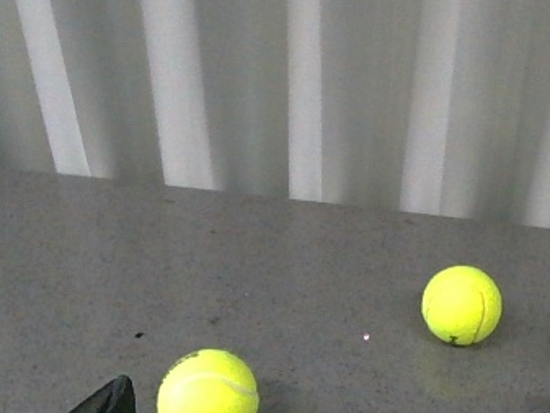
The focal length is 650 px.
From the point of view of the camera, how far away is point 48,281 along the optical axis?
0.635 m

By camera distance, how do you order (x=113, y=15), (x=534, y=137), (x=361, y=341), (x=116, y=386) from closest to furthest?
(x=116, y=386)
(x=361, y=341)
(x=534, y=137)
(x=113, y=15)

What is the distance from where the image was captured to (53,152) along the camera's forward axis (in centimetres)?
84.8

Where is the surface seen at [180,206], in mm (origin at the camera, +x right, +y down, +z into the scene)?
(-109, 1, 778)

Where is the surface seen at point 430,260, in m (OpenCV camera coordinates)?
(0.161, 0.056, 0.663)

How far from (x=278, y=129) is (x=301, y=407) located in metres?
0.376

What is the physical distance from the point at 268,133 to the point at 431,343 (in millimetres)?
337

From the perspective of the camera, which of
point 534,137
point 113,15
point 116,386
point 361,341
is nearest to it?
point 116,386

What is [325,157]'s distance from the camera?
0.755m

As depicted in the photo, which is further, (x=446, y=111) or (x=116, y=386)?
(x=446, y=111)

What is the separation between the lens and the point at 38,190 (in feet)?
2.689

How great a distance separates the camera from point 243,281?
630 mm

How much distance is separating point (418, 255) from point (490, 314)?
16.4 centimetres

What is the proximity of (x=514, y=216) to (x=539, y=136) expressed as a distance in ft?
0.326

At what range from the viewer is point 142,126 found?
2.689ft

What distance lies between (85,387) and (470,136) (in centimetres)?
46.4

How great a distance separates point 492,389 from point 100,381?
0.306 meters

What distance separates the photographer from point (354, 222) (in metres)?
0.737

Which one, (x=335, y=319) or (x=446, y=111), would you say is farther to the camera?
(x=446, y=111)

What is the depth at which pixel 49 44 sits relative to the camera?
767 millimetres

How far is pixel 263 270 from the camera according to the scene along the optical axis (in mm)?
648

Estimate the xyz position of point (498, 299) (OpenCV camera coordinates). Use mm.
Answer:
(187, 77, 525)

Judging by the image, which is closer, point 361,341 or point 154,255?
point 361,341
